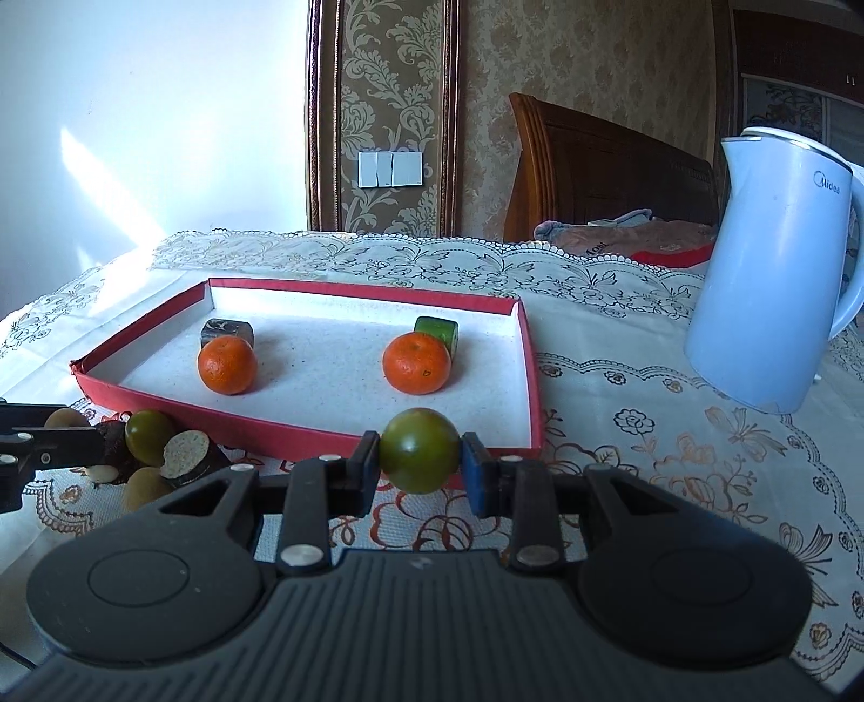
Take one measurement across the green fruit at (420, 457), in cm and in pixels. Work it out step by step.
True size ≈ 3.0 cm
Opposite edges: (420, 408), (420, 493)
Size in the image = 493 − 408 = 85 px
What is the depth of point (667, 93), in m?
1.453
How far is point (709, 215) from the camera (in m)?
1.871
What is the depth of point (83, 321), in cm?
36.0
